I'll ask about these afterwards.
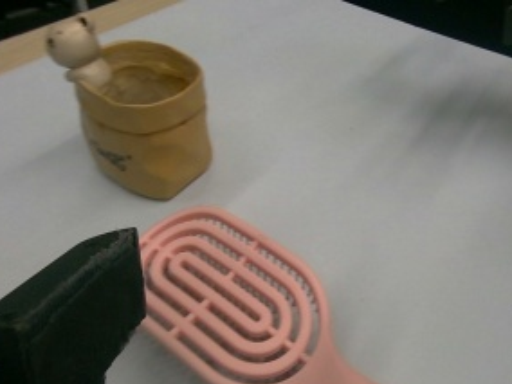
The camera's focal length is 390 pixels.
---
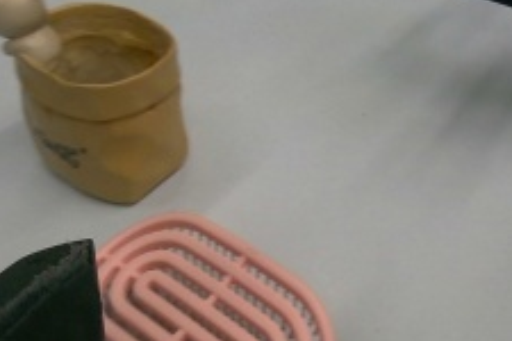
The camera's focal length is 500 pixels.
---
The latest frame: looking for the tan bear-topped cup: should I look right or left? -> left
